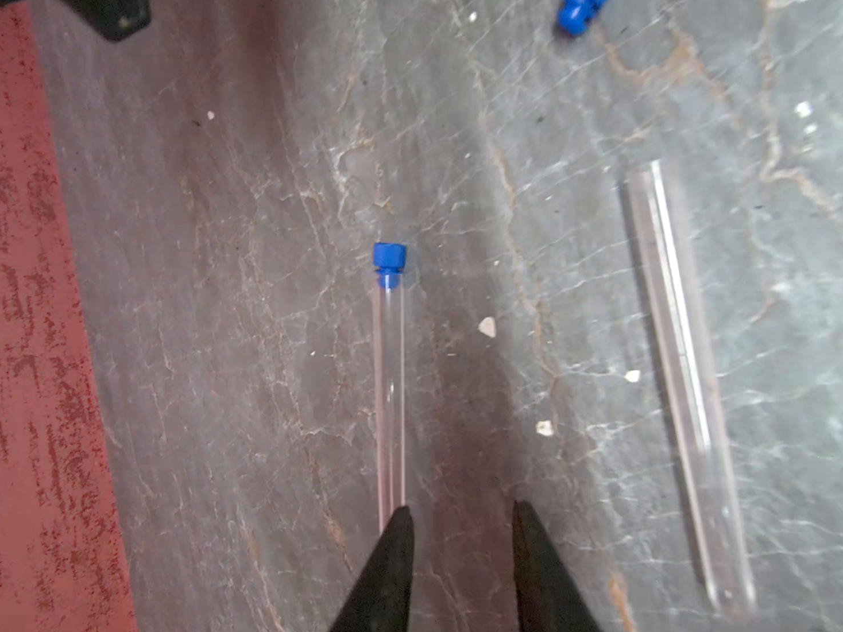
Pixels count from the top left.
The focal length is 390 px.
**Question:** How far into the scene is the test tube at 660,217, counting from the camera?
[a] 6.7 cm [b] 14.0 cm
**Answer:** [b]

**Question:** Along the direction of approach, how far does the blue stopper at 389,253 lie ahead of the tips?
[a] 19.5 cm [b] 11.5 cm
**Answer:** [b]

**Question:** Before grasping the test tube at 660,217, should you move the gripper right?
[a] Yes [b] No
**Answer:** [a]

**Question:** How far above or below the gripper's pointing line does the blue stopper at 389,253 sit in the in-hand camera?
[a] down 2.4 cm [b] up 2.4 cm
**Answer:** [b]

**Question:** In which direction and by how much should the end effector translate sideways to align with the blue stopper at 389,253?
[a] right 3.7 cm [b] left 3.7 cm
**Answer:** [b]

